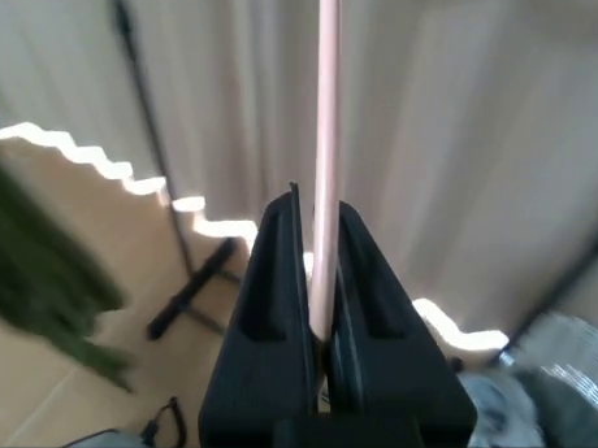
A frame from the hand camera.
Query: From the spot at pixel (x=130, y=334), how far is the spot at pixel (x=306, y=125)? In centimetres, please.
Result: around 74.8cm
Query: How far away from the viewer does the spot at pixel (x=144, y=217) sit? In centimetres, please.
Result: around 132.9cm
Query: Tell me which of the spot at pixel (x=580, y=421) and the spot at pixel (x=66, y=383) sits nearer to the lens.
Result: the spot at pixel (x=580, y=421)
Query: If I'm looking through this camera, how far away is the spot at pixel (x=130, y=334)? In centimetres, please.
Result: around 113.5cm
Query: So how far is the spot at pixel (x=66, y=383) from the spot at pixel (x=190, y=362)? In centimetres, please.
Result: around 32.8cm
Query: What's the depth to the spot at pixel (x=306, y=125)? In centimetres, please.
Result: around 84.4cm
